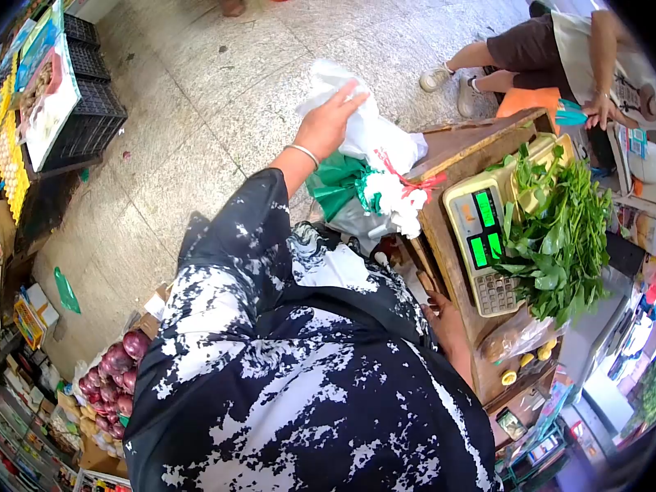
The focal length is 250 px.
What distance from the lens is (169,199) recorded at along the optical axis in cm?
108.0

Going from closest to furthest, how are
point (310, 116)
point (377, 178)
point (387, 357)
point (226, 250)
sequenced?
point (387, 357) < point (226, 250) < point (310, 116) < point (377, 178)

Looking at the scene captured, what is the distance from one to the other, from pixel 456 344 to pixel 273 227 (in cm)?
36.5

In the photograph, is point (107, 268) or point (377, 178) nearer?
point (377, 178)

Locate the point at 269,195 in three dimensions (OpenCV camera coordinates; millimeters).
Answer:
(-69, -61, 291)

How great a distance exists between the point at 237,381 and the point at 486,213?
0.437 m

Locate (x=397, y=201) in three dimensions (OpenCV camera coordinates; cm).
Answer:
(12.0, -7.7, 41.8)

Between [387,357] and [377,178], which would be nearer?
[387,357]

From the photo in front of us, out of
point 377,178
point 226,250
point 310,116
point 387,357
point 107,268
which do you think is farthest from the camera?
point 107,268

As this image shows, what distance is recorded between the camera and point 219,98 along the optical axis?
3.113ft

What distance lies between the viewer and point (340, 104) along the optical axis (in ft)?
1.092

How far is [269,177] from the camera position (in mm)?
305

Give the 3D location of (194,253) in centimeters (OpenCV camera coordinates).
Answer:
(-13.6, 0.7, 23.2)

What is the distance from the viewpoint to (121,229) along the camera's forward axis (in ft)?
3.597

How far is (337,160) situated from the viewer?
0.559 meters

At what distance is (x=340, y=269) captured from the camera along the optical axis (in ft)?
1.304

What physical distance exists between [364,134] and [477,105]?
113.6 centimetres

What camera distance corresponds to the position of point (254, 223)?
272 mm

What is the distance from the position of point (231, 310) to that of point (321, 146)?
0.256m

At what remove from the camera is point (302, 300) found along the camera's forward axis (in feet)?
1.096

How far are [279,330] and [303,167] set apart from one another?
22.0 centimetres

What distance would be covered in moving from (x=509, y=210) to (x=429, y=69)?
43.82 inches

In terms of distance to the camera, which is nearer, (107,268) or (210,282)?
(210,282)
